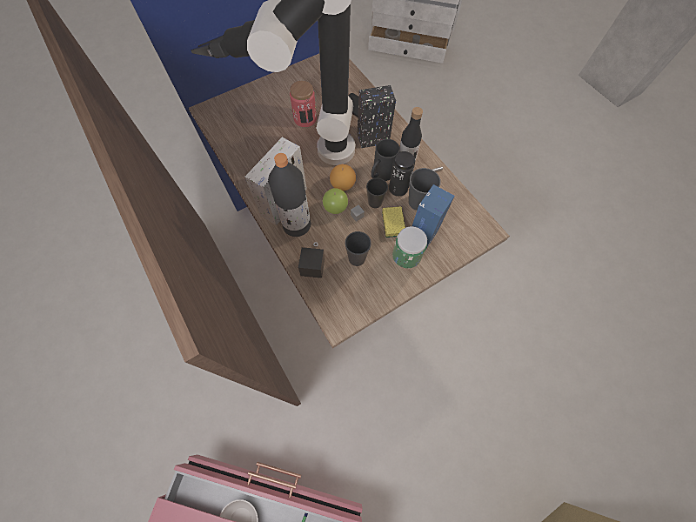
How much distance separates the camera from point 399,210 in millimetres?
1139

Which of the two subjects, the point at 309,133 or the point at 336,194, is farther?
the point at 309,133

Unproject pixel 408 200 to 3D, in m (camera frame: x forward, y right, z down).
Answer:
(1.174, 0.192, -0.192)

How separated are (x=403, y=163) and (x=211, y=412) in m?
1.290

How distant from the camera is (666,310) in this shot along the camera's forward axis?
5.814ft

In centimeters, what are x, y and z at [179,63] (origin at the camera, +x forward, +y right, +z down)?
(119.7, -54.4, -64.0)

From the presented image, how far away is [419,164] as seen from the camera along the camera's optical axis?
1.242 metres

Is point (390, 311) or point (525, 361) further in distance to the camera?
point (525, 361)

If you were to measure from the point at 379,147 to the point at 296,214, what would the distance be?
0.363 meters

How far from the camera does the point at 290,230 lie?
43.29 inches

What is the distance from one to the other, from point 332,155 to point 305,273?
419 mm

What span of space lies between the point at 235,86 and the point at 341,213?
2.206 ft

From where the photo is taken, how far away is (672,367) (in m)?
1.663

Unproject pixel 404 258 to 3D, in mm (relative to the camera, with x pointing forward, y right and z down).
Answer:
(1029, 158, -6)

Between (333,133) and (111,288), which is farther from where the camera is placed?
(111,288)

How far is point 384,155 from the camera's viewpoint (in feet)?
3.954

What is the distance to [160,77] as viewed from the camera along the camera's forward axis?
2.383 metres

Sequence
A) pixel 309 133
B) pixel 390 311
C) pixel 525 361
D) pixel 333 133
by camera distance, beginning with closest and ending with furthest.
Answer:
pixel 390 311 → pixel 333 133 → pixel 309 133 → pixel 525 361

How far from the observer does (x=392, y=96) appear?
3.654 feet

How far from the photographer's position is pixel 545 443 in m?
1.536

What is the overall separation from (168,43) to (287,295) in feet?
3.578

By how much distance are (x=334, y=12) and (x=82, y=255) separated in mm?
1775

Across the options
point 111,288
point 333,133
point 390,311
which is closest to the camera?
point 390,311
